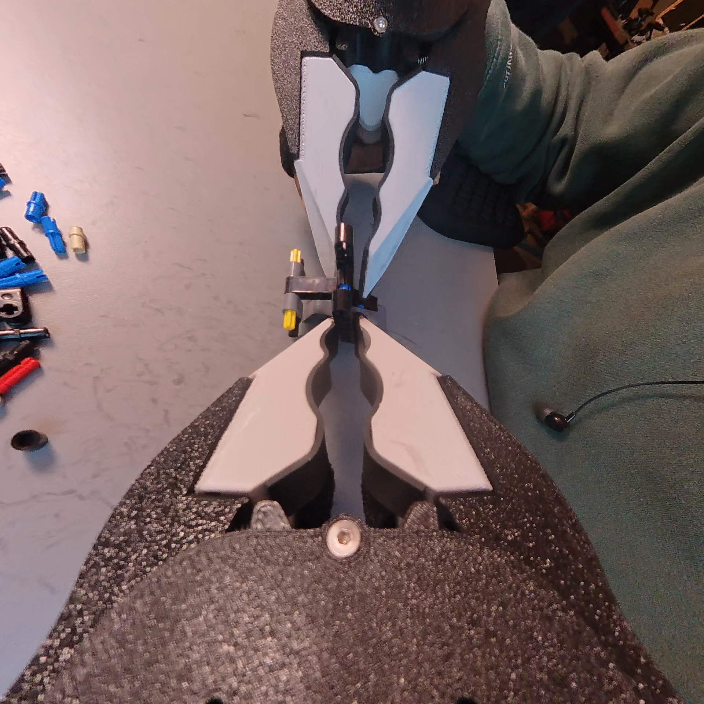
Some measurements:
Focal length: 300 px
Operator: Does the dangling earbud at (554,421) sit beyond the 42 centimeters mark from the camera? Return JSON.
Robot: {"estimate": false}
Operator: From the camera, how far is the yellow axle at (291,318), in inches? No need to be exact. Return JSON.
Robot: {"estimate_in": 6}
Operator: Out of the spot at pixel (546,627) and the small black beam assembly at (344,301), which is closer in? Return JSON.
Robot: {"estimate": "spot at pixel (546,627)"}
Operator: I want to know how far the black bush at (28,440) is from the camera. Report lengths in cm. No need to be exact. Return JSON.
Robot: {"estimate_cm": 11}
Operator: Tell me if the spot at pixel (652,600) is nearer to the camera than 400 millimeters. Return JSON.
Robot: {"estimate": true}
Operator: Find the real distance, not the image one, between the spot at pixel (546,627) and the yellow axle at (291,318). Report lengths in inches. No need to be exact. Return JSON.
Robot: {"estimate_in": 5}
